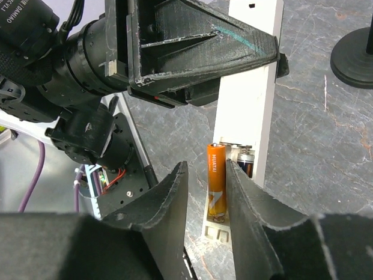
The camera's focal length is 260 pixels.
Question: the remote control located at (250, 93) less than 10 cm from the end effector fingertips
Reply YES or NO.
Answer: YES

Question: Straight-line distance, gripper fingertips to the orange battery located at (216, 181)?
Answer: Something like 10 mm.

